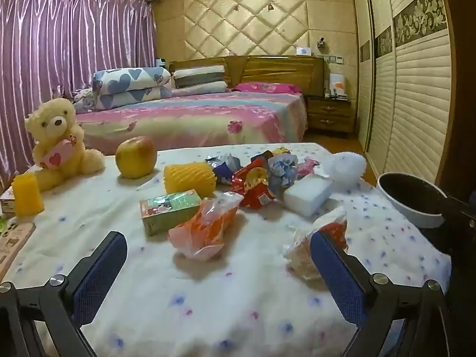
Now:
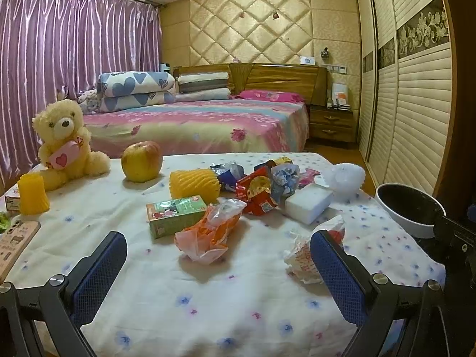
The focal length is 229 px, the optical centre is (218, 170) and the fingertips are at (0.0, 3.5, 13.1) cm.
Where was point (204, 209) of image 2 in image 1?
[198, 204]
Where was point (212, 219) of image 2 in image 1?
[207, 214]
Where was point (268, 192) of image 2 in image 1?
[266, 183]
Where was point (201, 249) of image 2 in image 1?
[196, 246]
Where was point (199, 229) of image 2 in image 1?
[193, 225]
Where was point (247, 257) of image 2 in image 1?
[245, 253]
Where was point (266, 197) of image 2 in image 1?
[264, 189]
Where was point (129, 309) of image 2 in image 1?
[123, 310]
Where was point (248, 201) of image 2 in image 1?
[244, 194]
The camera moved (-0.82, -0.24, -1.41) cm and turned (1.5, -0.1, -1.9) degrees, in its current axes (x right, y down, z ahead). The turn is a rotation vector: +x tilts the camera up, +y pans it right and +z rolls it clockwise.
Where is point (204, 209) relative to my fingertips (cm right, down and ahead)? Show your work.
In image 1: (198, 204)
Lens distortion: small
Corrected for the turn = (198, 204) rotated by (-1.5, 0.1, 1.9) degrees = (197, 209)
Disparity in x = 197 - 204 = -7 px, too small to triangulate
Depth by eye ≈ 33.5 cm
Right of the camera = (x - centre x) × depth / focal length = (204 - 218) × 33.5 / 229 = -2.0 cm
Down from the camera = (y - centre y) × depth / focal length = (209 - 170) × 33.5 / 229 = 5.7 cm
From the fingertips = (right, down, depth) - fingertips = (-2.0, 5.7, 33.5) - (0.0, 3.5, 13.1) = (-2.0, 2.2, 20.4) cm
Between the fingers? no
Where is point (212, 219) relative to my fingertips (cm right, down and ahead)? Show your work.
In image 1: (207, 214)
Lens distortion: small
Corrected for the turn = (207, 214) rotated by (-1.5, 0.1, 1.9) degrees = (206, 220)
Disparity in x = 206 - 212 = -6 px, too small to triangulate
Depth by eye ≈ 31.2 cm
Right of the camera = (x - centre x) × depth / focal length = (212 - 218) × 31.2 / 229 = -0.8 cm
Down from the camera = (y - centre y) × depth / focal length = (219 - 170) × 31.2 / 229 = 6.7 cm
From the fingertips = (right, down, depth) - fingertips = (-0.8, 6.7, 31.2) - (0.0, 3.5, 13.1) = (-0.8, 3.2, 18.1) cm
Between the fingers? no
